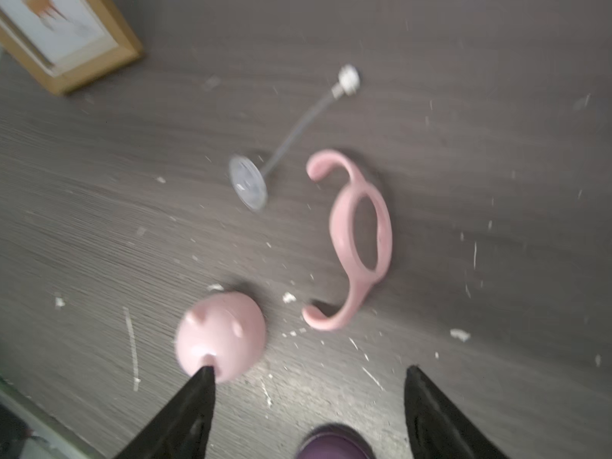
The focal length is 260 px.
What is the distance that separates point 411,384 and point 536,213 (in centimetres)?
18.6

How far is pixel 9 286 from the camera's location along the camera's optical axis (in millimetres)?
350

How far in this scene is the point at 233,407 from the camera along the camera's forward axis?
0.760 feet

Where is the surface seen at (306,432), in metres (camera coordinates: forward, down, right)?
(0.210, 0.155, 0.001)

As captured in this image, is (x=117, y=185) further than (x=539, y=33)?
Yes

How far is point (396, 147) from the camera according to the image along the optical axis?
0.23m

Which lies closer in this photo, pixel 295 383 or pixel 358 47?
pixel 295 383

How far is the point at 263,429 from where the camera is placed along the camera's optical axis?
0.723 feet

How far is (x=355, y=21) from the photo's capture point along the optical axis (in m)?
0.27

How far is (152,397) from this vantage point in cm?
25.7

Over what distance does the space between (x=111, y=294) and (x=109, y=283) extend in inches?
0.53

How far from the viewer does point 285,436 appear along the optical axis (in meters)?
0.21

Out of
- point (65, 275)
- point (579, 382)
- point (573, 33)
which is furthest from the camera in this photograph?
point (65, 275)

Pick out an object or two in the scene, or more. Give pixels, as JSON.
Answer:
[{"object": "ring", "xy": [357, 238]}]

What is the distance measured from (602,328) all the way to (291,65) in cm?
33.8

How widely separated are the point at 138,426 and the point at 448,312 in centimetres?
30.5

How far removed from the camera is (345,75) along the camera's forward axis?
25.2cm

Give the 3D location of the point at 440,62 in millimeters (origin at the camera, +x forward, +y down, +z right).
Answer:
(237, -145, 125)
